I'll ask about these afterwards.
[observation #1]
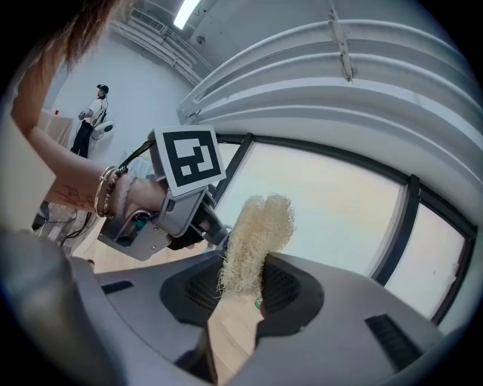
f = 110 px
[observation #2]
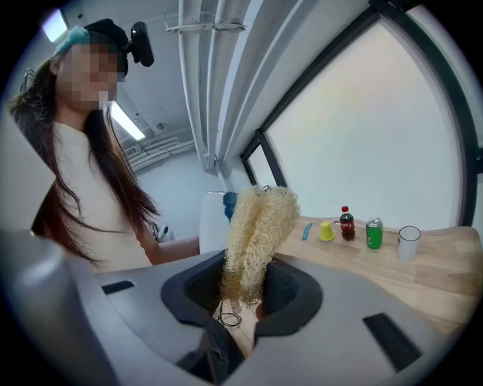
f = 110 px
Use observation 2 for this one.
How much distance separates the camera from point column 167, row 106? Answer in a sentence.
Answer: The camera is 1.613m from point column 167, row 106.
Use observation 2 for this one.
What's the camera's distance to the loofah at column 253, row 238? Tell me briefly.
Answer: Maybe 0.087m.
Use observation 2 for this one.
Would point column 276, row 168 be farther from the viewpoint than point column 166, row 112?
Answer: no
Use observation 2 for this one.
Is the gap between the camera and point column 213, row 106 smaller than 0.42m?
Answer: no
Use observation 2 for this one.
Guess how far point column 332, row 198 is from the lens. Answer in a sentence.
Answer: I'd estimate 0.860m.
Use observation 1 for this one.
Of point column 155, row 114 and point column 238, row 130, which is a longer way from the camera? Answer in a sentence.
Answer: Point column 155, row 114 is the farther one.
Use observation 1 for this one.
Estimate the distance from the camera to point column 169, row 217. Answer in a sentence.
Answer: I'd estimate 0.092m.
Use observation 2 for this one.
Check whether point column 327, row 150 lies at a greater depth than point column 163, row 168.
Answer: no
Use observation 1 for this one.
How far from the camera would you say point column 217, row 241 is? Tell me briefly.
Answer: Somewhere near 0.156m.
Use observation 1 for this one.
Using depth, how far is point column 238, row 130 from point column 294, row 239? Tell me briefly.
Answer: Looks like 1.477m.
